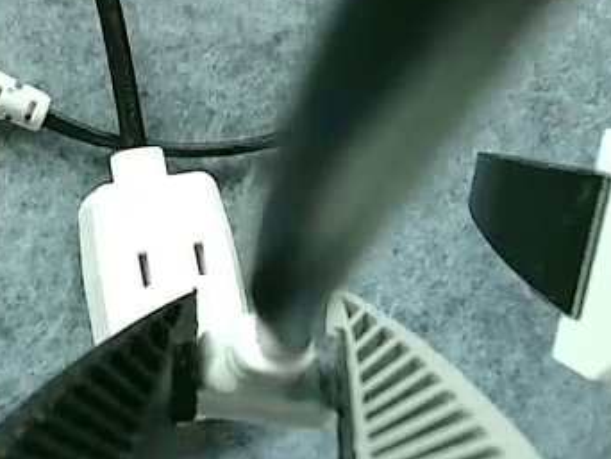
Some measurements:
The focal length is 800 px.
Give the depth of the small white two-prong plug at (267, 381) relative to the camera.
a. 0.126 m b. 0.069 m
a
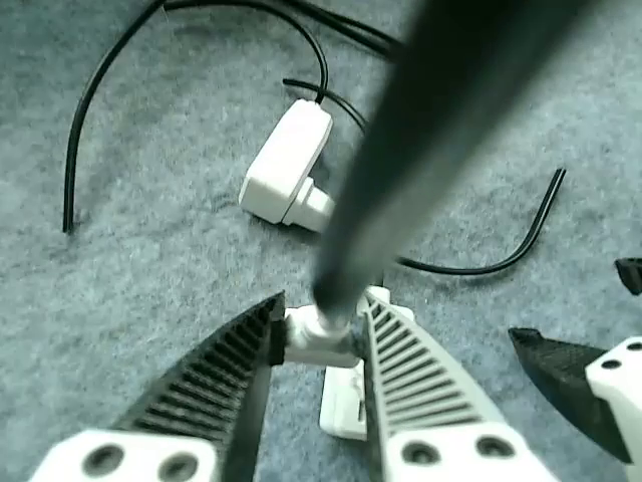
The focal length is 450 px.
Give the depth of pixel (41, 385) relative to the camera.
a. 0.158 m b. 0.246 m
a
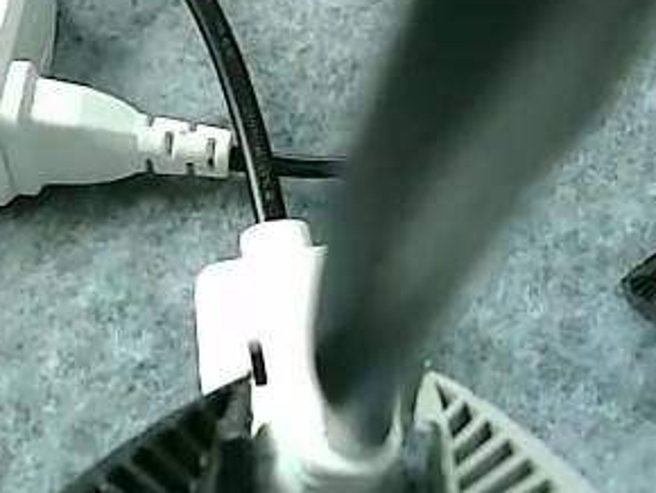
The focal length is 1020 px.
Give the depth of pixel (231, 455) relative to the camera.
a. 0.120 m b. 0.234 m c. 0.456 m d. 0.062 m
a
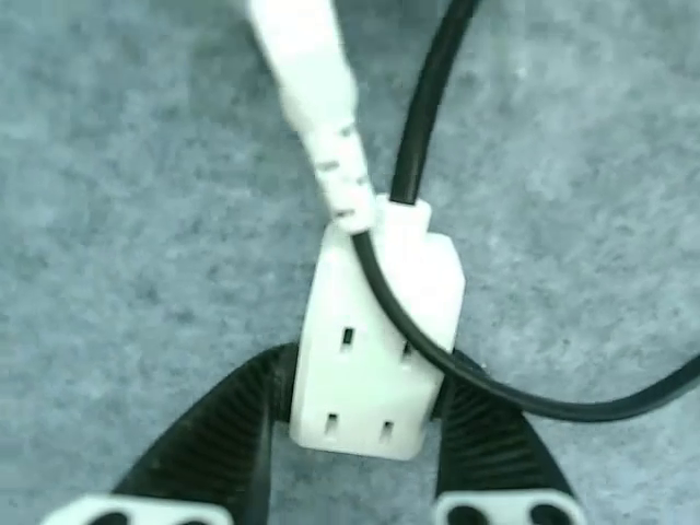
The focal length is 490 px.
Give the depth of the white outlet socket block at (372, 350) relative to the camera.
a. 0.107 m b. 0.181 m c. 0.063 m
a
